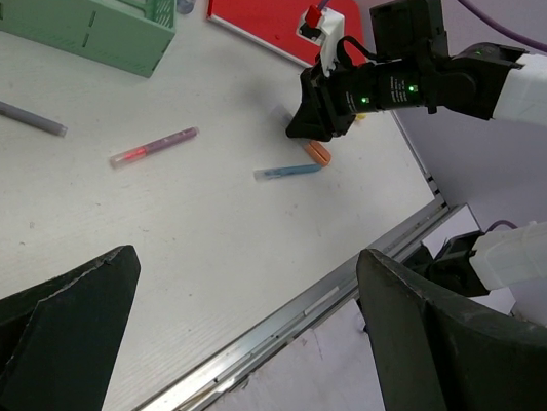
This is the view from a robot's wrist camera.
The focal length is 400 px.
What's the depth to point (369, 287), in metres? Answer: 0.134 m.
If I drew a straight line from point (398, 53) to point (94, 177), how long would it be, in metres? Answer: 0.357 m.
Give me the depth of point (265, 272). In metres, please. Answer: 0.512 m.
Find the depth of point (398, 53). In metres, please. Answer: 0.448 m.
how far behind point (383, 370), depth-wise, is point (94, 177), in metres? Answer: 0.307 m.
